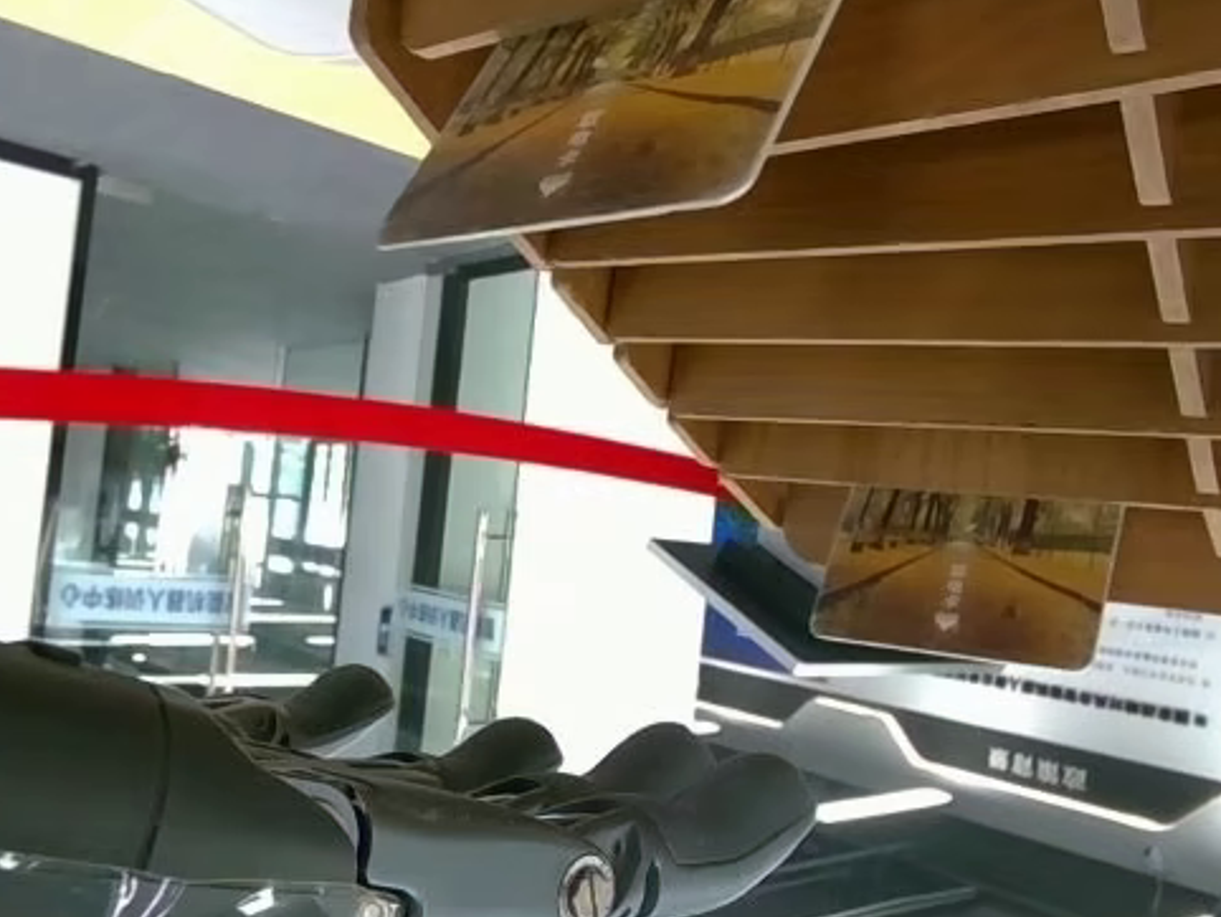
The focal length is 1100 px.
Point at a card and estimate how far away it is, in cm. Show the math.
Location: (966, 573)
Opposite edges: (829, 561), (1106, 588)
Span in pixels = sqrt((1106 - 829)**2 + (588 - 561)**2) = 278 px
Physical span ~ 5.1 cm
Distance = focal length * physical span / span in pixels = 1100 * 5.1 / 278 = 20.2 cm
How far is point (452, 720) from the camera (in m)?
3.681
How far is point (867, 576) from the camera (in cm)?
22.0
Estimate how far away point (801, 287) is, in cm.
19.3
